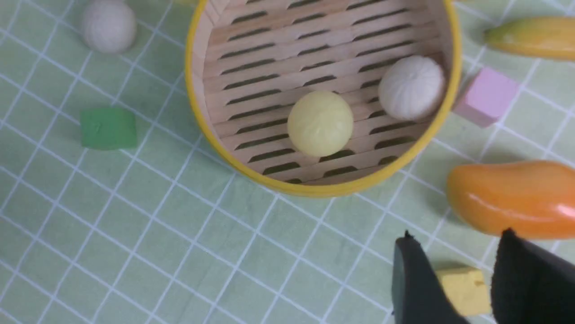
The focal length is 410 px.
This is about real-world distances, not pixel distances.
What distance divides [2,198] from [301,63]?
1.139 ft

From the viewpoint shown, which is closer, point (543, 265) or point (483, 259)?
point (543, 265)

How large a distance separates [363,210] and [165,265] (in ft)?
0.668

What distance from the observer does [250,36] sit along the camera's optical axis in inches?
15.18

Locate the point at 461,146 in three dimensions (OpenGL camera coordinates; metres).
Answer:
(0.155, 0.022, -0.384)

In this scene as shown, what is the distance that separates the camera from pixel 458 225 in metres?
0.379

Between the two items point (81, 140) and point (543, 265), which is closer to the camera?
point (543, 265)

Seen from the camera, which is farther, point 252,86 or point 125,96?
point 125,96

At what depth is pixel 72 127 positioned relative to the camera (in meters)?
0.433

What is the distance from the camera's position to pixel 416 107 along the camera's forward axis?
1.084 ft

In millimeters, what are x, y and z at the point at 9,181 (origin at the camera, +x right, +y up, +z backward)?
(-306, -13, -436)

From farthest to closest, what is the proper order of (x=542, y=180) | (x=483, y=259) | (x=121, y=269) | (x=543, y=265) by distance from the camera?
(x=121, y=269) > (x=483, y=259) > (x=542, y=180) > (x=543, y=265)

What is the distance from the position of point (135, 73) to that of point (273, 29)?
156 mm

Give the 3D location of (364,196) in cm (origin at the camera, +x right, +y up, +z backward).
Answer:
(6.6, -2.6, -39.0)

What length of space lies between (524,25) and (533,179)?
138 mm

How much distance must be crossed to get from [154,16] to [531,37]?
364 mm

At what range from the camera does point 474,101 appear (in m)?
0.350

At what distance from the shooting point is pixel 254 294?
395 mm

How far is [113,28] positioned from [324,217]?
0.276m

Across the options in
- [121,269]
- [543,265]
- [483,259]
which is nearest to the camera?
[543,265]

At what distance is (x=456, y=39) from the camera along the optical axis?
0.322 meters

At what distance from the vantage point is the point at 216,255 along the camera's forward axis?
40.3cm

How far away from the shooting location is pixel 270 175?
378 mm
